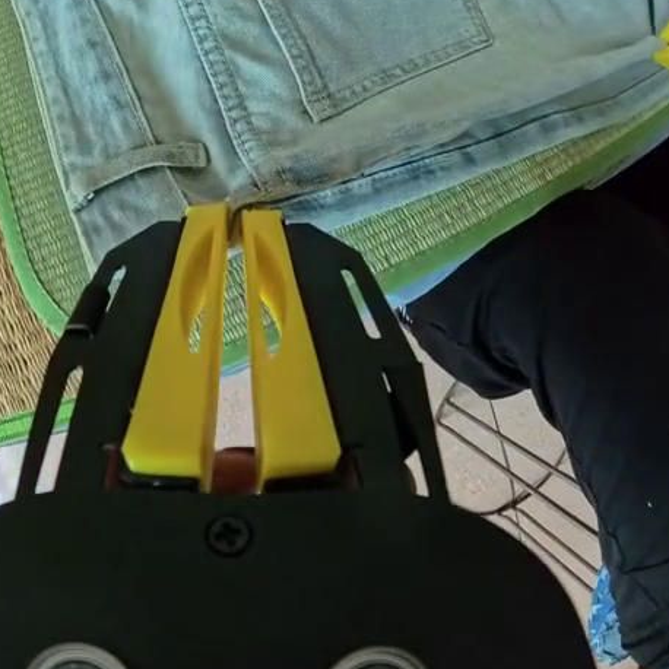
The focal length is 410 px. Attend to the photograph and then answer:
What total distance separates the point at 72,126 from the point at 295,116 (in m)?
0.17

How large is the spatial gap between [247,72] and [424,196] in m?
0.16

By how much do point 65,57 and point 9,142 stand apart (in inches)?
3.31

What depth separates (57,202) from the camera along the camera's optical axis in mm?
245

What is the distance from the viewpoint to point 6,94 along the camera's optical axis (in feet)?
0.72

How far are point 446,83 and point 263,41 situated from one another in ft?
0.49

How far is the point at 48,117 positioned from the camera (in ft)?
0.76

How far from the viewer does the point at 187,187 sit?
260mm

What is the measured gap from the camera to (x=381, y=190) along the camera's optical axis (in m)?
0.28

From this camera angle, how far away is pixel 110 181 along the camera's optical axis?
0.800 feet

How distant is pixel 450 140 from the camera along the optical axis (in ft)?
0.95

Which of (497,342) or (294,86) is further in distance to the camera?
(497,342)

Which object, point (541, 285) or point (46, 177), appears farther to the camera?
point (541, 285)

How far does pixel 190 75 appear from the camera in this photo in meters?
0.25

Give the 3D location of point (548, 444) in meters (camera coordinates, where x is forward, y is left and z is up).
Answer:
(1.219, -0.665, -0.362)

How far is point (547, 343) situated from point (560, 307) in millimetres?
30

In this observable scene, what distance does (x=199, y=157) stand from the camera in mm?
258

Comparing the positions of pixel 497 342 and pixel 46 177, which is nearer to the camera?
pixel 46 177

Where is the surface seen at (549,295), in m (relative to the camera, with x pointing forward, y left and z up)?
(0.310, -0.170, 0.022)

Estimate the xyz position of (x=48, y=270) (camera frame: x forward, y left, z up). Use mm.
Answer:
(250, 207, 38)

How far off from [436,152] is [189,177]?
0.18 meters
